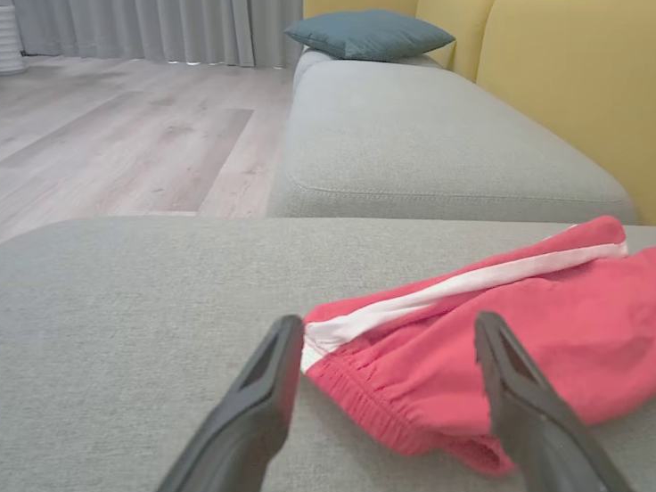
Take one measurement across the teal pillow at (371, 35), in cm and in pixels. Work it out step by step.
True size ≈ 64.8 cm
Edge pixels: (287, 35), (452, 35)
Apparent size = 452 - 287 = 165 px
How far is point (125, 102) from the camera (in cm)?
215.3
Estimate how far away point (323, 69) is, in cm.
126.7
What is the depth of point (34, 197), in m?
1.208
